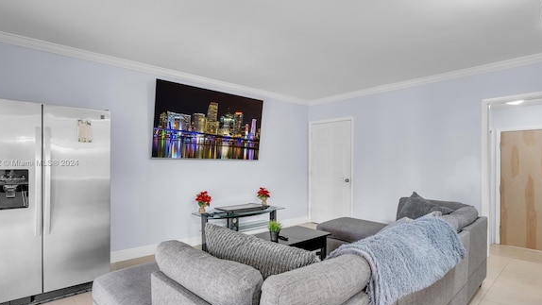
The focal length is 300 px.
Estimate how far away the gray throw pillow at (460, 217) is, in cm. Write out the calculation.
Opposite edges: (449, 223), (477, 211)
Physical size ≈ 25.8 cm
Size in the image = √((477 − 449)² + (223 − 211)²) = 30 px
Distance from the camera = focal length × physical size ÷ size in the image = 300 × 25.8 ÷ 30 = 258.0 cm
